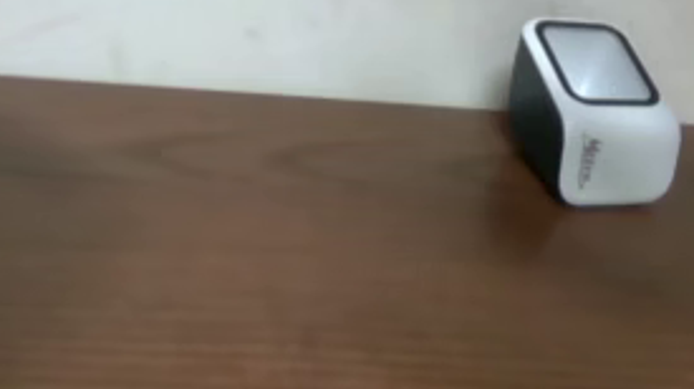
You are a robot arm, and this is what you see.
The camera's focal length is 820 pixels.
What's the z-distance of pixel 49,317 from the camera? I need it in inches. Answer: 15.2 in
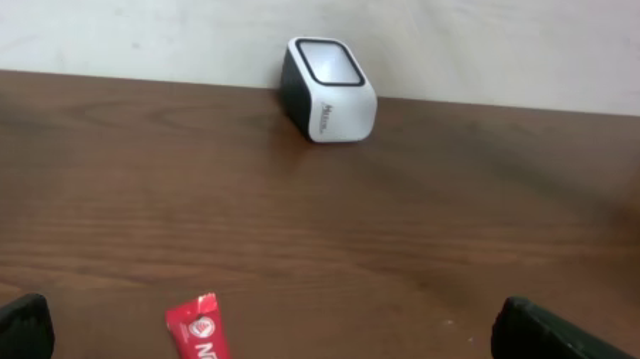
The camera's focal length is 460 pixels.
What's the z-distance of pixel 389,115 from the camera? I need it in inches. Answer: 26.1 in
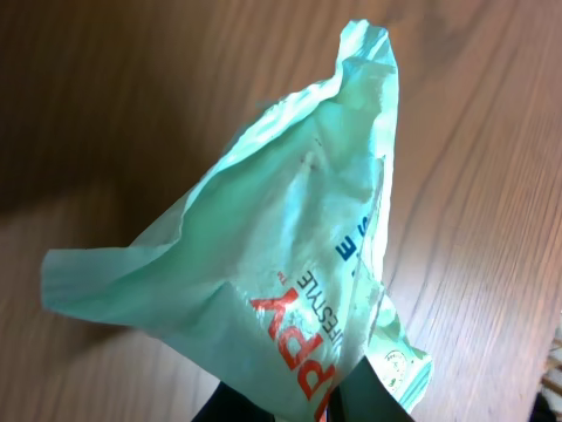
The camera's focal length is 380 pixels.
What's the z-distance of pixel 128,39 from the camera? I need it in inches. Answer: 5.3 in
